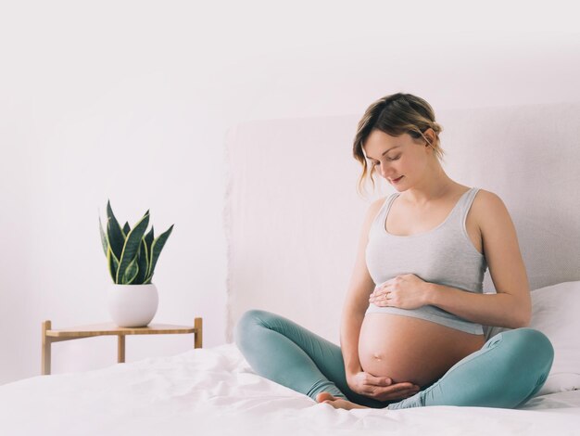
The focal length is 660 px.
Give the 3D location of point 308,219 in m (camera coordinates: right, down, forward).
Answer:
(0.06, 0.00, 2.23)

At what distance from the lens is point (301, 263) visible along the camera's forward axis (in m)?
2.22

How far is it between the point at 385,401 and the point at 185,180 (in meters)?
1.49

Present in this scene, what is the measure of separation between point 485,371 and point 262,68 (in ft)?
5.79

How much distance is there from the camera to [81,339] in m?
2.78

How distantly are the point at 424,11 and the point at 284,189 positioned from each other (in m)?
0.81

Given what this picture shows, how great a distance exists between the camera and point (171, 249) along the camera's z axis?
265cm

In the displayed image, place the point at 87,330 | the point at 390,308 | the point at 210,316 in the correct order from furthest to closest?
the point at 210,316 > the point at 87,330 > the point at 390,308

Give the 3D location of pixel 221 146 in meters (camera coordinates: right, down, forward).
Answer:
(-0.27, -0.28, 2.60)

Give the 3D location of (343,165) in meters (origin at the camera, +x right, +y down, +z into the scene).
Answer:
(0.18, -0.18, 2.21)

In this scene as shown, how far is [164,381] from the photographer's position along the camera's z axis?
1241 millimetres

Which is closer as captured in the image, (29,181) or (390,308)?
(390,308)

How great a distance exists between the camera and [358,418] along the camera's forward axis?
0.99 meters

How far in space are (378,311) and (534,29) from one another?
1.27 m

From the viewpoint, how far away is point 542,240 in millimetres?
1839

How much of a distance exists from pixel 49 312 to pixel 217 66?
125 cm

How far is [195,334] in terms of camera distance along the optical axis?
2.29 metres

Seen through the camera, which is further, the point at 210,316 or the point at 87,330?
the point at 210,316

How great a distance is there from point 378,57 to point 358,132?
93 cm

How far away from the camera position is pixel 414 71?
231cm

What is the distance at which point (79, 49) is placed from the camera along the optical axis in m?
2.83

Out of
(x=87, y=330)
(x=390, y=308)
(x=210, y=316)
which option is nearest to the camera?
(x=390, y=308)

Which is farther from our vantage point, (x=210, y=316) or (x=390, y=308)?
(x=210, y=316)
